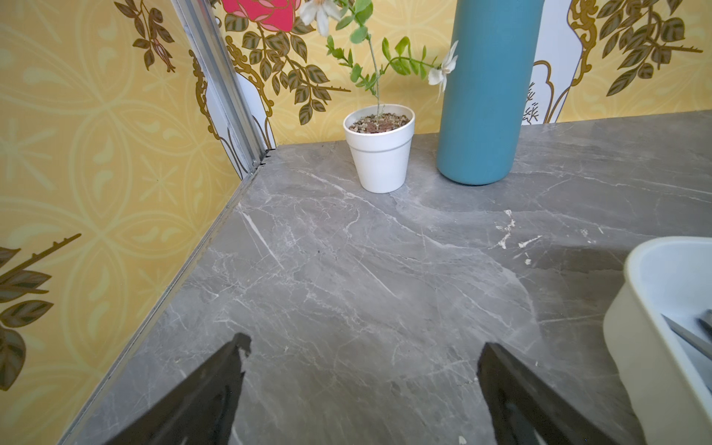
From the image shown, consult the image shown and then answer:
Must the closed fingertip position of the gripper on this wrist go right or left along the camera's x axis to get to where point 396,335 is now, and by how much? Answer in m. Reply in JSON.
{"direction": "right", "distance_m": 0.031}

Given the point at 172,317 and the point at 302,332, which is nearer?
the point at 302,332

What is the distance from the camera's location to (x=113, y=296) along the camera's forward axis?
269 millimetres

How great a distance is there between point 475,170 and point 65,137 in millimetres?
434

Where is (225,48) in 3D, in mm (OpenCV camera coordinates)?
(-226, -265, 421)

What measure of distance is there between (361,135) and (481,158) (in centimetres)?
14.8

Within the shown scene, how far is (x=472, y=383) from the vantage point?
0.570ft

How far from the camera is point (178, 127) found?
36.1 centimetres

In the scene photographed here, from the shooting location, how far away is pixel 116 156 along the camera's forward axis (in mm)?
279

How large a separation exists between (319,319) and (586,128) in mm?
492

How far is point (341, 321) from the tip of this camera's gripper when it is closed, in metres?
0.130

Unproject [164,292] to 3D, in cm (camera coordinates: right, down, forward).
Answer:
(-25.7, 9.6, 32.9)

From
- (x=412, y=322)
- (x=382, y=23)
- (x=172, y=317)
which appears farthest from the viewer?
(x=382, y=23)

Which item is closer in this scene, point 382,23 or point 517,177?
point 517,177

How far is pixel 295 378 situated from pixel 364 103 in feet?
1.361

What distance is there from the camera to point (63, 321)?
229mm

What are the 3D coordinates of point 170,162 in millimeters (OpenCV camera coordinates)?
(-261, -68, 345)

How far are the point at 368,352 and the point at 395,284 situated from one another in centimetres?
6.4

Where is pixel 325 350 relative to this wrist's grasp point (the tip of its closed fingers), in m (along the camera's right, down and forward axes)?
(-0.027, 0.053, 0.108)

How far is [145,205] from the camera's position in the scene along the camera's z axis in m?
0.308

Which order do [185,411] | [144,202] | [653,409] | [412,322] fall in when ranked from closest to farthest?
[185,411]
[653,409]
[412,322]
[144,202]

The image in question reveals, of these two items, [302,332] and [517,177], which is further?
[517,177]

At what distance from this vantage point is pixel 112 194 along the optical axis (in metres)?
0.273

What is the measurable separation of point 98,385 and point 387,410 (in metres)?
0.296

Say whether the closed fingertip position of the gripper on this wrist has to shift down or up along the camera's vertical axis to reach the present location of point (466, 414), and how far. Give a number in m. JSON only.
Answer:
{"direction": "down", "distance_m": 0.071}

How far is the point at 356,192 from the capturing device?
1.168 ft

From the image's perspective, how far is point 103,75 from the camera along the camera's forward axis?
0.269 m
